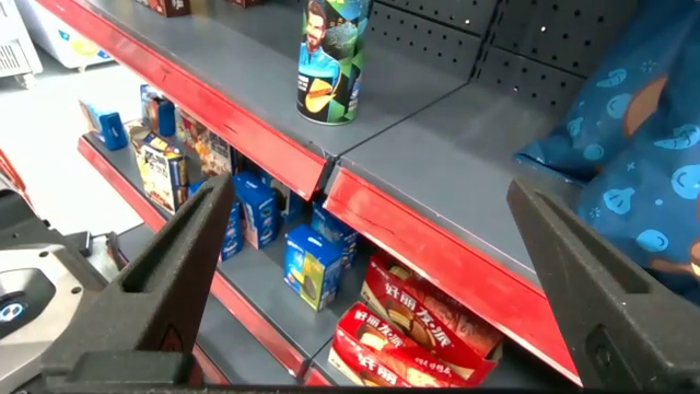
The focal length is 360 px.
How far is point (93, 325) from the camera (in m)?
0.07
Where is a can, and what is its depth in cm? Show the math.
Position in the image: (327, 60)
Edges: (298, 57), (362, 64)
Size in the image = √((362 − 298)² + (64 − 57)²) = 64 px
Physical size ≈ 6.1 cm
Distance = focal length × physical size / size in the image = 360 × 6.1 / 64 = 34.3 cm
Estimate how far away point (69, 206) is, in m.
1.26
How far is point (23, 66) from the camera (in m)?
1.51
